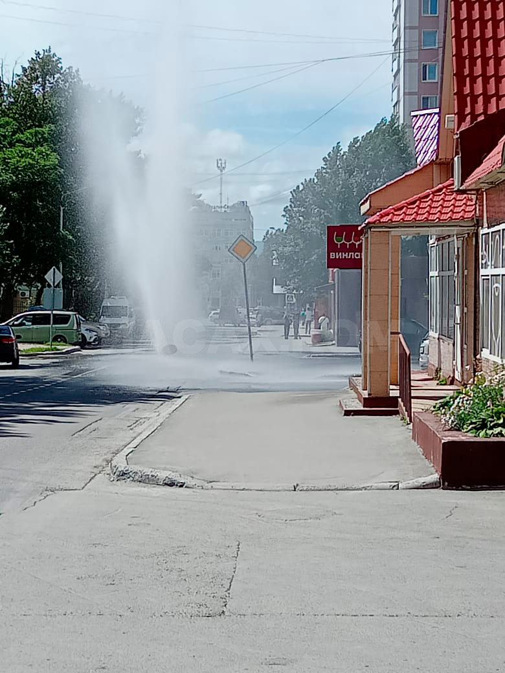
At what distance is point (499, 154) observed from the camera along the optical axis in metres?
11.2

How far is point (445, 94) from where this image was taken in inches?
677

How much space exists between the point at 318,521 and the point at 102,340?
44183mm

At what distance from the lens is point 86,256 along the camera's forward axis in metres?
57.3

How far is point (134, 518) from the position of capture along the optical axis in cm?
877

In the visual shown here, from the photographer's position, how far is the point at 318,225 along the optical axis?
2736 inches

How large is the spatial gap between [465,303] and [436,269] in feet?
13.1

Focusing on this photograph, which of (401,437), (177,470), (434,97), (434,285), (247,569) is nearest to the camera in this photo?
(247,569)

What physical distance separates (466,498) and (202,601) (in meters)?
3.87

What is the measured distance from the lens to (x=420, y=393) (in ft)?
53.9

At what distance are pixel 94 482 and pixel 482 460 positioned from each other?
3.98 m

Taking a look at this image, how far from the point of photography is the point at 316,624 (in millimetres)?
5676

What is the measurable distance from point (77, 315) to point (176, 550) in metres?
41.7

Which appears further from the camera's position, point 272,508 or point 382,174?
point 382,174

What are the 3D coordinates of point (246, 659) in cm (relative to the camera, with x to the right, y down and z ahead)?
(-3, 159, 509)

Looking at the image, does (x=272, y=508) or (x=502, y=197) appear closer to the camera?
(x=272, y=508)

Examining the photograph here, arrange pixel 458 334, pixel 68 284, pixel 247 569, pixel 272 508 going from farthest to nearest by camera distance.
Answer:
pixel 68 284
pixel 458 334
pixel 272 508
pixel 247 569

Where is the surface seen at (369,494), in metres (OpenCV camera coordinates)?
(1.11, 1.49, 9.76)

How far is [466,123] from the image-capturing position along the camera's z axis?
553 inches

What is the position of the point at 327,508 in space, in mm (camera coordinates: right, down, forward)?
(664, 1520, 9086)

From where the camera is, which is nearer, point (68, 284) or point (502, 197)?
point (502, 197)

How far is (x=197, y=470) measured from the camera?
10977 millimetres

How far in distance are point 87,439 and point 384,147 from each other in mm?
53023
